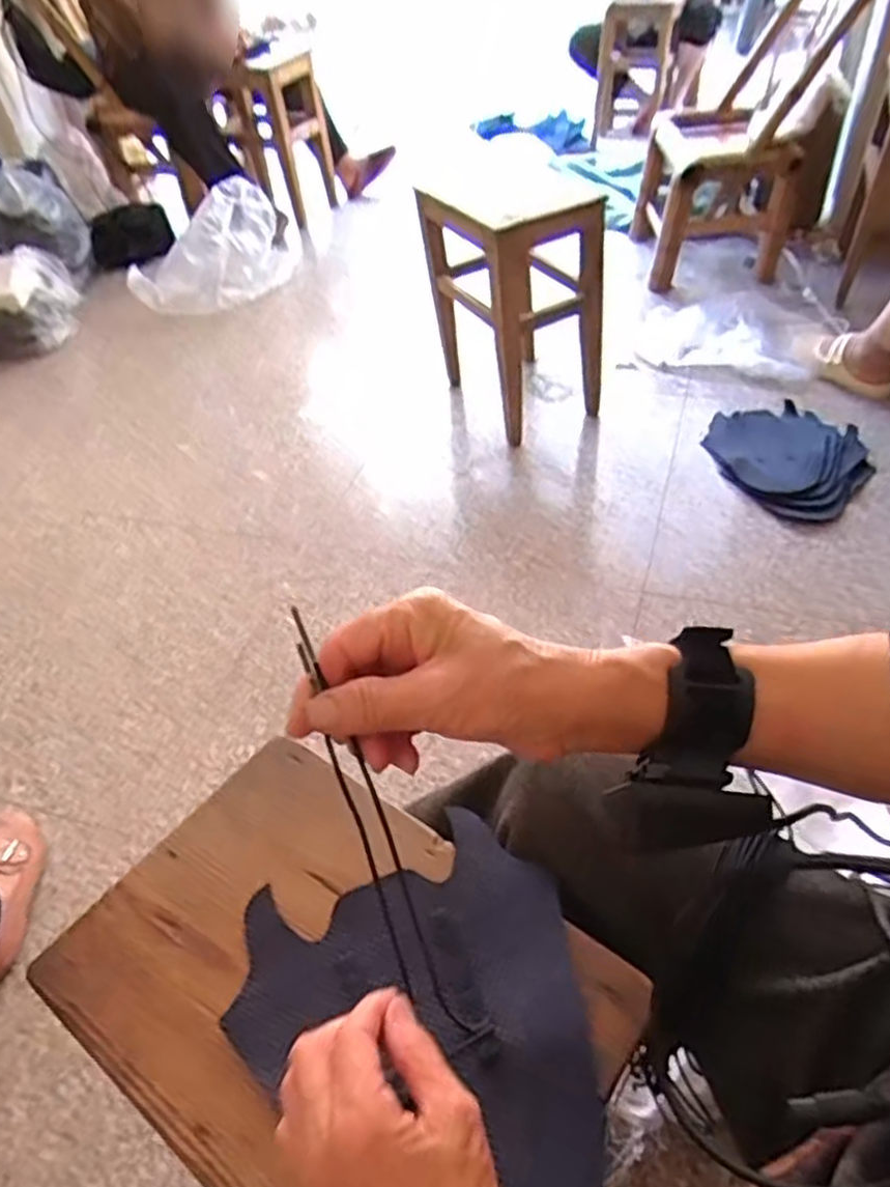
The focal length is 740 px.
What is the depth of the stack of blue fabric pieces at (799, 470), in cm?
139.0
